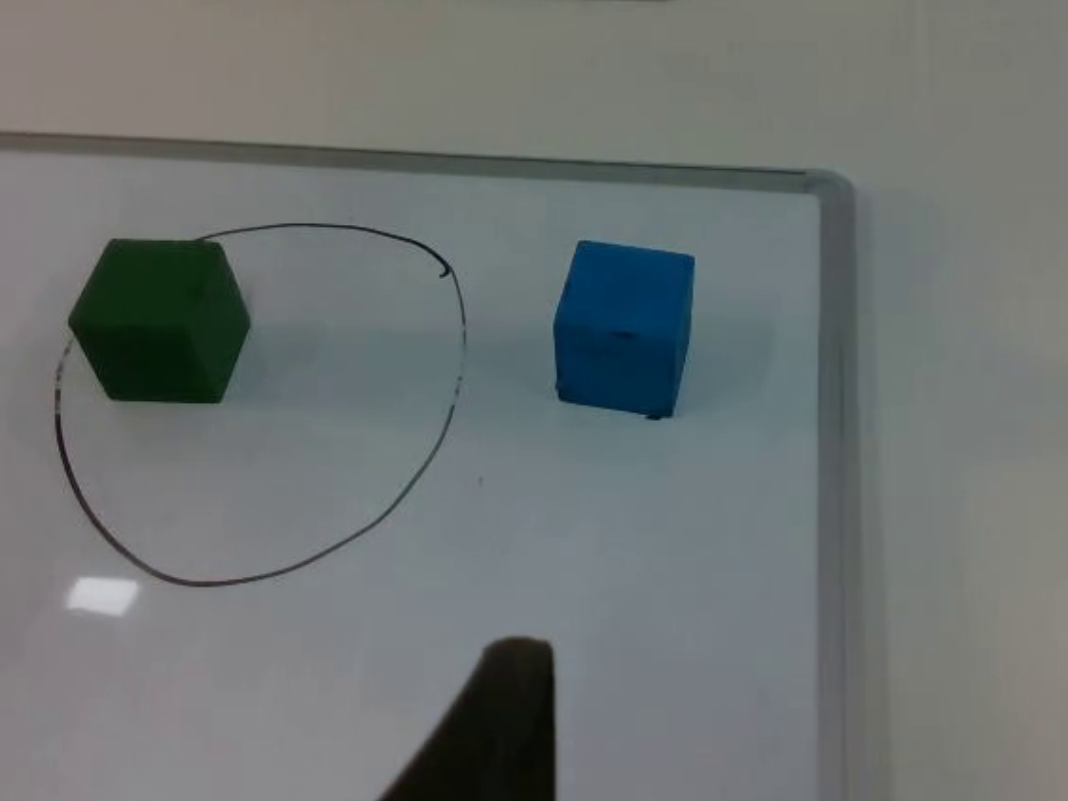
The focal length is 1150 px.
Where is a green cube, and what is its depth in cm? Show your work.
Position in the image: (160, 319)
Edge pixels: (69, 320), (249, 320)
Size in pixels = 249 - 69 = 180 px
Physical size ≈ 7.6 cm
Depth = focal length * physical size / size in pixels = 1150 * 7.6 / 180 = 48.6 cm
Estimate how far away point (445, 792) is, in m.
0.087
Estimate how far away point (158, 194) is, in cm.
58.7
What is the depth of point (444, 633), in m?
0.416
